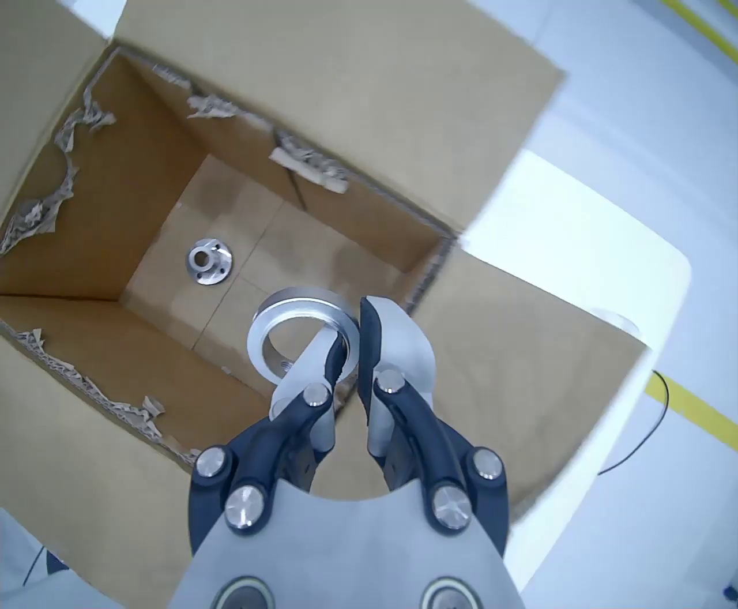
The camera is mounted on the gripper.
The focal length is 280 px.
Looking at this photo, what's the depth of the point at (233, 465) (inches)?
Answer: Approx. 2.8 in.
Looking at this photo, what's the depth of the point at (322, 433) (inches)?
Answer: Approx. 3.3 in.
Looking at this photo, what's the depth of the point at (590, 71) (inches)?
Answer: Approx. 38.0 in.
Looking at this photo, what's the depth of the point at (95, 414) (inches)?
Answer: Approx. 7.0 in.
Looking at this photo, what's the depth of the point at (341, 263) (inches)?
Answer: Approx. 13.4 in.
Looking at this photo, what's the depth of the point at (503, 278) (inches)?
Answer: Approx. 6.6 in.
